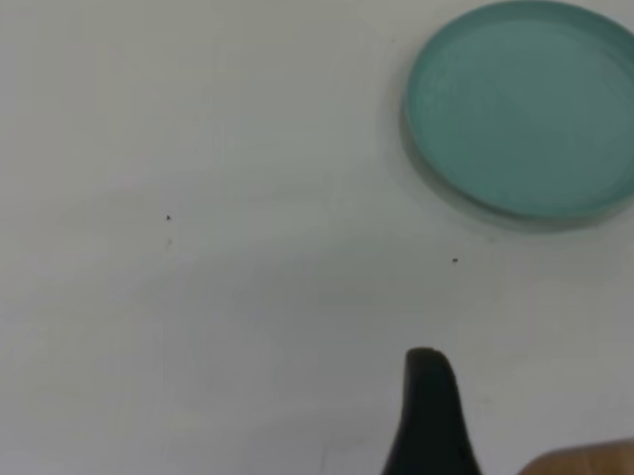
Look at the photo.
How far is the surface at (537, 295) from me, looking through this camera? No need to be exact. ~458 mm
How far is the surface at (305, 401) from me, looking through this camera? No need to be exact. ~436 mm
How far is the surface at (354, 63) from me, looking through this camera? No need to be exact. ~554 mm
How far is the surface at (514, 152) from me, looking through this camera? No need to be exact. ~504 mm
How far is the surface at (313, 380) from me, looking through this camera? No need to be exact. ~442 mm
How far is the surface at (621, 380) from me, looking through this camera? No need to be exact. ~430 mm
